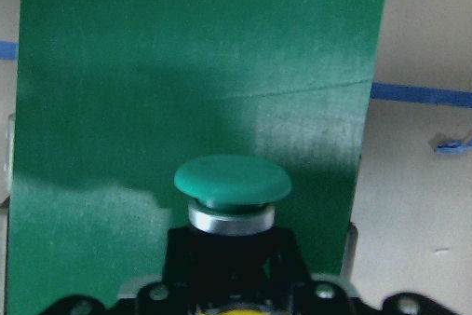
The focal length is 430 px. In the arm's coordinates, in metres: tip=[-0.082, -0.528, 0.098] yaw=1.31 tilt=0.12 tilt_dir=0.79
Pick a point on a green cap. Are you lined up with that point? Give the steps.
Green cap: at (226, 183)
Spot straight below the gripper: (234, 251)
Error right in the picture ≈ -0.002 m
Error up in the picture ≈ 0.028 m
Picture right, in the arm's axes = (cos(yaw), sin(yaw)) = (cos(1.31), sin(1.31)) = (0.258, 0.966)
Picture up, in the arm's axes = (-sin(yaw), cos(yaw)) = (-0.966, 0.258)
Move = error right × picture right + error up × picture up = -0.002 × (0.258, 0.966) + 0.028 × (-0.966, 0.258) = (-0.028, 0.005) m
Target = tip + move = (-0.082, -0.528) + (-0.028, 0.005) = (-0.110, -0.523) m
Distance to move = √((-0.028)² + 0.005²) = 0.028 m
Lined up (within 0.02 m)? 0.028 ≥ 0.02, so no
